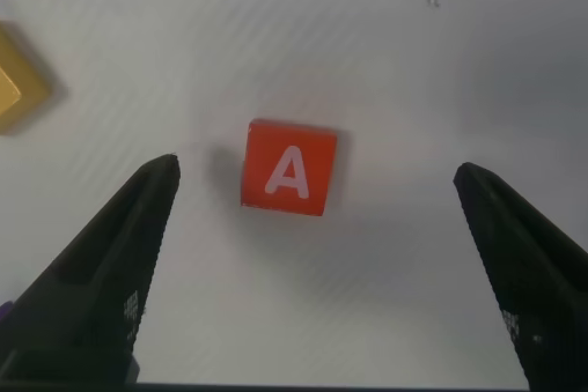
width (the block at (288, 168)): 3 cm
